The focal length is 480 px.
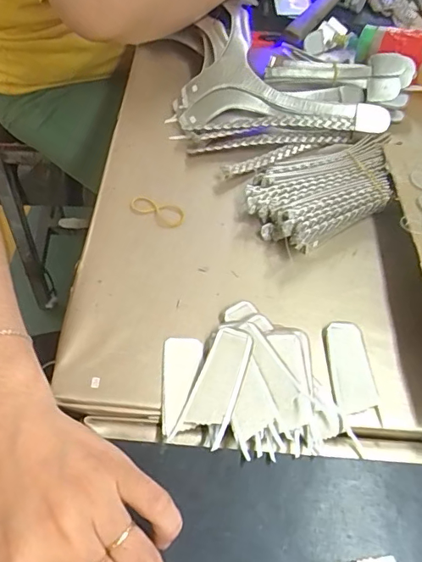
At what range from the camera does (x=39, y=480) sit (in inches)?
8.56

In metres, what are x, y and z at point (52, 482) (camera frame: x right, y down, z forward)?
(-0.072, 0.092, 0.218)

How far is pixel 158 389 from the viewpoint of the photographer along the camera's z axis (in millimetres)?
332

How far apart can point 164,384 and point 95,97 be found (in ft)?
1.665

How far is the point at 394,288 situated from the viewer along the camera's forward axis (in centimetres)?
38.9

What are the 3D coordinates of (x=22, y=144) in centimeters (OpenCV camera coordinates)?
(-30.6, -22.1, 77.7)

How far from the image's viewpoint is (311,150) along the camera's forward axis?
488 millimetres

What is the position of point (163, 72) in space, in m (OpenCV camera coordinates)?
(-0.053, -0.234, 0.535)

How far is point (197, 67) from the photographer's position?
21.16 inches

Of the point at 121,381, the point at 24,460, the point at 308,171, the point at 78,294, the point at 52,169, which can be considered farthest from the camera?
the point at 52,169

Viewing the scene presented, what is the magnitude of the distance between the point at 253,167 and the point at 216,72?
0.112 metres

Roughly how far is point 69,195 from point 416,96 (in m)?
0.629

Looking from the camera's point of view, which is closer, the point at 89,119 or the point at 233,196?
the point at 233,196

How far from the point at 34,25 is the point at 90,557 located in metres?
0.627

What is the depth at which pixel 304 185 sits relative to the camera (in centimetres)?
42.3

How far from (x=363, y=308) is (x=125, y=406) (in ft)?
0.656

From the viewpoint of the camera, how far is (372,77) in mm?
511

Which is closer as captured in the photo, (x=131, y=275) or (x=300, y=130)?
(x=131, y=275)

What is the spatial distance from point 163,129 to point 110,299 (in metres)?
0.212

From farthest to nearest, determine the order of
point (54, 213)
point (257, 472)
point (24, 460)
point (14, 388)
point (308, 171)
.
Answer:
point (54, 213) → point (308, 171) → point (257, 472) → point (14, 388) → point (24, 460)

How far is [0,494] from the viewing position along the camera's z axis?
213 millimetres

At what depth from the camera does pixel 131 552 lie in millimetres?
217

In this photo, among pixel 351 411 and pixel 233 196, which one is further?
pixel 233 196
